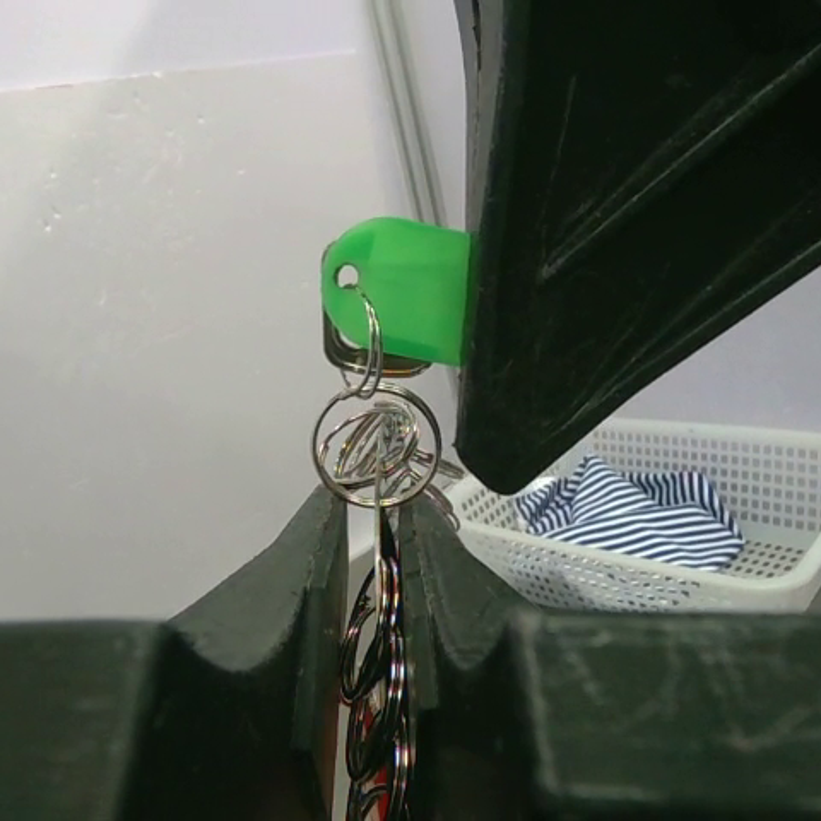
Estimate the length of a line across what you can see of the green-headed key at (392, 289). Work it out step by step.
Actual size ~ 2.2 cm
Opposite edges: (387, 355), (399, 218)
Apparent size = sqrt((399 - 387)**2 + (355 - 218)**2) = 138 px
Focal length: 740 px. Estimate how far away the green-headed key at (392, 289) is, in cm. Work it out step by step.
Depth = focal length * actual size / apparent size = 740 * 2.2 / 138 = 11.8 cm
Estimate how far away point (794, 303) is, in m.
0.668
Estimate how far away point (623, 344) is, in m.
0.116
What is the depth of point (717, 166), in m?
0.106
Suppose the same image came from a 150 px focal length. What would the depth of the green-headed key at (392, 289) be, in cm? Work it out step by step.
Depth = focal length * actual size / apparent size = 150 * 2.2 / 138 = 2.4 cm
